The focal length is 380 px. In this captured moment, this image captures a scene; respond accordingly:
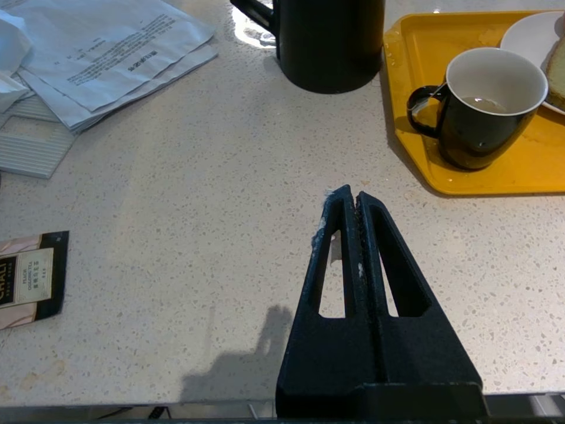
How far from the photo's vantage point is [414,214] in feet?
1.225

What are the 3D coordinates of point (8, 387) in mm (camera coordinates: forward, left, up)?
(337, 228, -147)

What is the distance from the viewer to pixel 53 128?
483mm

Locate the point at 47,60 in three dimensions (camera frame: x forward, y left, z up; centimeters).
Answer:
(54.3, 31.5, 20.4)

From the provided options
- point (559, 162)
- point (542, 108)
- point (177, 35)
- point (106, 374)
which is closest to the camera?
point (106, 374)

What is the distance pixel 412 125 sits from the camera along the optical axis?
0.382 m

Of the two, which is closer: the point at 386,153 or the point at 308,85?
the point at 386,153

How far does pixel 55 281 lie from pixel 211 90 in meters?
0.279

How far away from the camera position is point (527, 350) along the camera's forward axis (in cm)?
29.9

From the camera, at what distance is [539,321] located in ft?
1.012

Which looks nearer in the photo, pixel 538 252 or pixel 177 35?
pixel 538 252

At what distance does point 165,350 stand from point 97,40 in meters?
0.452

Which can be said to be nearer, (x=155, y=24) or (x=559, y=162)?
(x=559, y=162)

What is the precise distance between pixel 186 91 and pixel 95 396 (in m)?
0.352

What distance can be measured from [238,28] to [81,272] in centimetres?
39.2

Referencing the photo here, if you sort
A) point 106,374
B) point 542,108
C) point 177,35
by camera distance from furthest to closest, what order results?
point 177,35, point 542,108, point 106,374

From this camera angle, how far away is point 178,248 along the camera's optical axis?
0.382 m

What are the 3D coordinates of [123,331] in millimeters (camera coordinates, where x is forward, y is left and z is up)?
(348, 140, -106)

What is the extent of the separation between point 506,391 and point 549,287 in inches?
4.14

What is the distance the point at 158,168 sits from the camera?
0.436 meters

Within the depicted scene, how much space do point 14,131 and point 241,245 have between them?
0.327 meters

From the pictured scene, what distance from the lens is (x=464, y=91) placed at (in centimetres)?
37.2

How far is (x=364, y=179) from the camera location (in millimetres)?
402
